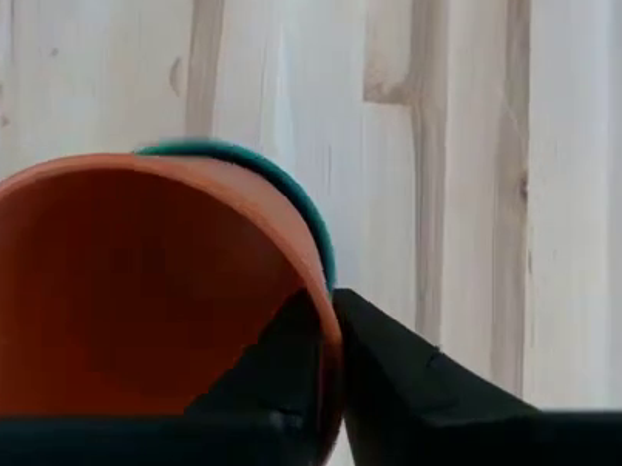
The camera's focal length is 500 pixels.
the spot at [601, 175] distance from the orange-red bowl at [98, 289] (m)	0.26
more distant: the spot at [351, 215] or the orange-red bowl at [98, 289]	spot at [351, 215]
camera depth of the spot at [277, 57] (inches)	10
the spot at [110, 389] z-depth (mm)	125
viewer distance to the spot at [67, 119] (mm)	235
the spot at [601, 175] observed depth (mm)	272
